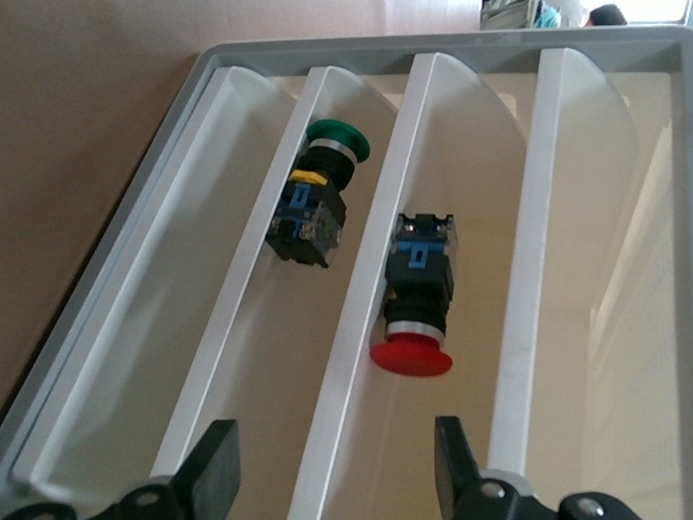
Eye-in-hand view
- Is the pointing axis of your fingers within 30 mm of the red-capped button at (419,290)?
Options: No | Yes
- No
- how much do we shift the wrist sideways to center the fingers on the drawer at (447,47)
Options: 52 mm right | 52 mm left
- 52 mm right
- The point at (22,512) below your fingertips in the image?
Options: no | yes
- yes
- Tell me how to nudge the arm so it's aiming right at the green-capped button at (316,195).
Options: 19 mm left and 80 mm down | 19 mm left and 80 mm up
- 19 mm left and 80 mm up
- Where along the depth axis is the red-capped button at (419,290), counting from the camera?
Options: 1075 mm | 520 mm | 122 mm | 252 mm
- 252 mm
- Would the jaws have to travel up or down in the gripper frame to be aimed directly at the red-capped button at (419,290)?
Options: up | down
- up
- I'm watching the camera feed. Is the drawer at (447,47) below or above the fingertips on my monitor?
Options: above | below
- above
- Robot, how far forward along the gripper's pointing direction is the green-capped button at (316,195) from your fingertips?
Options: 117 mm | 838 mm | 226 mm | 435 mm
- 117 mm
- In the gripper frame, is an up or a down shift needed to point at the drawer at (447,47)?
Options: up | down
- up
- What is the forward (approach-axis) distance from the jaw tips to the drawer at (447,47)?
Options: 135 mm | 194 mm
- 135 mm
